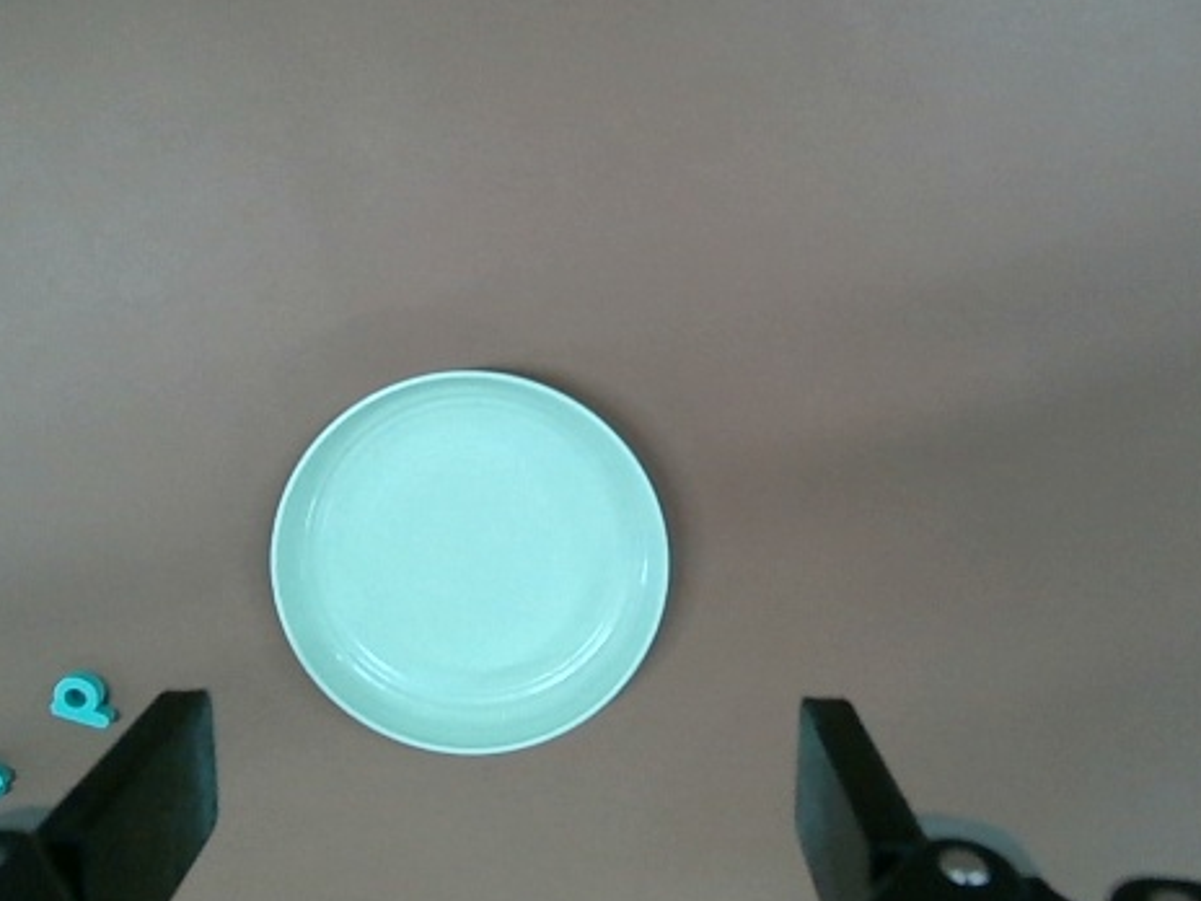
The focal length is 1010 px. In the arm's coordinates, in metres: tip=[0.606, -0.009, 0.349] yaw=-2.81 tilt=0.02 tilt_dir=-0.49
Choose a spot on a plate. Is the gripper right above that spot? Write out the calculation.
Plate: pixel (467, 547)
Where the gripper would land: (562, 408)
Offset right in the picture ≈ -0.051 m
Offset up in the picture ≈ -0.075 m
Picture right, in the arm's axes = (cos(yaw), sin(yaw)) = (cos(-2.81), sin(-2.81)) = (-0.946, -0.326)
Picture up, in the arm's axes = (-sin(yaw), cos(yaw)) = (0.326, -0.946)
Move = offset right × picture right + offset up × picture up = -0.051 × (-0.946, -0.326) + (-0.075) × (0.326, -0.946) = (0.024, 0.088) m
New position = tip + move = (0.606, -0.009) + (0.024, 0.088) = (0.630, 0.079) m
Distance to move = √(0.024² + 0.088²) = 0.091 m
Lined up (within 0.02 m)? 0.091 ≥ 0.02, so no
